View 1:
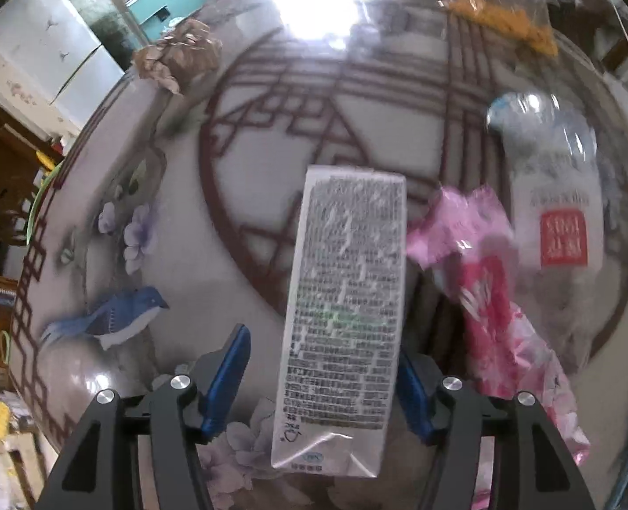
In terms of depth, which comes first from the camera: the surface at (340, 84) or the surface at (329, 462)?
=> The surface at (329, 462)
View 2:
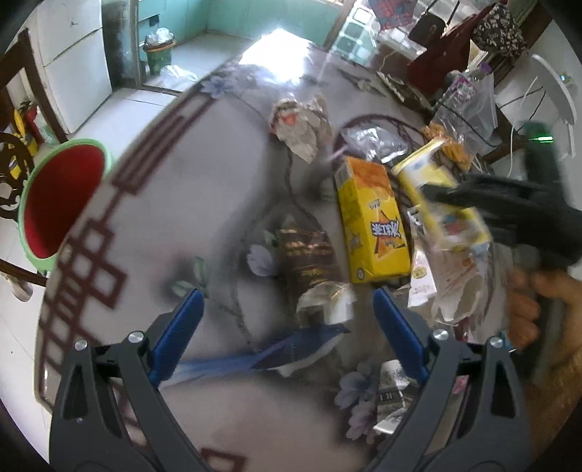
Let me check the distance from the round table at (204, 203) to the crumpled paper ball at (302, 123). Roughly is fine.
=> 13 cm
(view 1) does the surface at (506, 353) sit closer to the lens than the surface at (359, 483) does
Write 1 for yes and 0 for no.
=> 1
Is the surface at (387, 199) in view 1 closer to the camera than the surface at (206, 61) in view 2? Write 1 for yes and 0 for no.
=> 1
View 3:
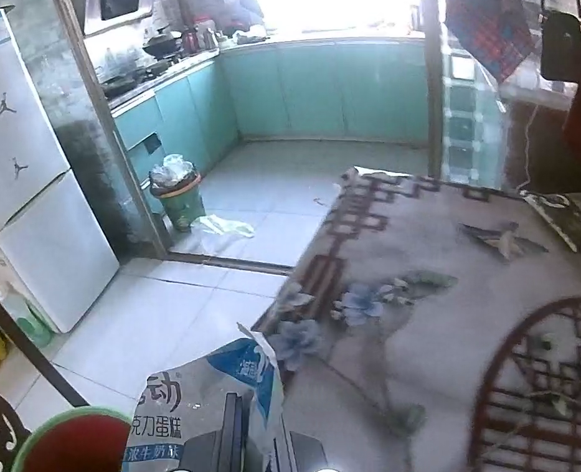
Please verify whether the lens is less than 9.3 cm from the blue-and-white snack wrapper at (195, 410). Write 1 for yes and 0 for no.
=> 0
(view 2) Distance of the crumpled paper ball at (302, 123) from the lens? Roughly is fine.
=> 22 cm
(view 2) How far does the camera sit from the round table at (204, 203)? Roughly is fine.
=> 20 cm
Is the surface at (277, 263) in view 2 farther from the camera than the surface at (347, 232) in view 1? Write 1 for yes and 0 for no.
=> 1
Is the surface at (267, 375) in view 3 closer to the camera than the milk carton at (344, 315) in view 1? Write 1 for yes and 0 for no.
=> 0
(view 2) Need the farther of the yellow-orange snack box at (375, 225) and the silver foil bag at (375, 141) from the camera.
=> The silver foil bag
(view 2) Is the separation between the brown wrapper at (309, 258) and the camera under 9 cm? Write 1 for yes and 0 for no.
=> 0
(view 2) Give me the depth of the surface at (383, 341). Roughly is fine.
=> 20 cm
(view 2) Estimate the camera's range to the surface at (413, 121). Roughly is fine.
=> 42 cm
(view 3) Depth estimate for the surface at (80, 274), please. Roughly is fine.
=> 156 cm
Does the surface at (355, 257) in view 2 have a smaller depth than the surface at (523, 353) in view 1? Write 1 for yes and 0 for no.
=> 0
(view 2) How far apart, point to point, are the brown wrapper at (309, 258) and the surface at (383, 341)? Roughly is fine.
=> 12 cm
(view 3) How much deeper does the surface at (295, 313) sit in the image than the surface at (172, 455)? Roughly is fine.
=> 31 cm
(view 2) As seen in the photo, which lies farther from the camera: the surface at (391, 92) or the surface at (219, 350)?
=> The surface at (391, 92)
